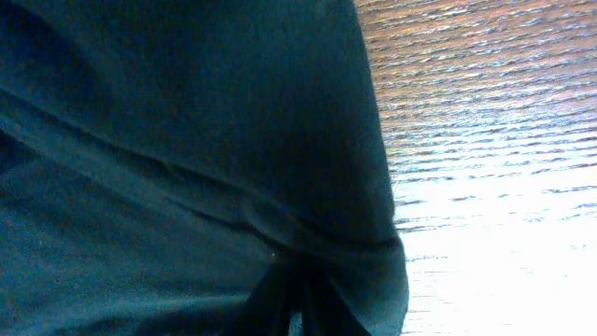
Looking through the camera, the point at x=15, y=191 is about 0.10 meters away.
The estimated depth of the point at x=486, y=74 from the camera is 0.08 meters.
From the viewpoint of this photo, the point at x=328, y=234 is 0.09 meters away.
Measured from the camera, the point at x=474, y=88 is 0.08 meters away.
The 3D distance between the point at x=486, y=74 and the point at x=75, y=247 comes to 0.14 meters.
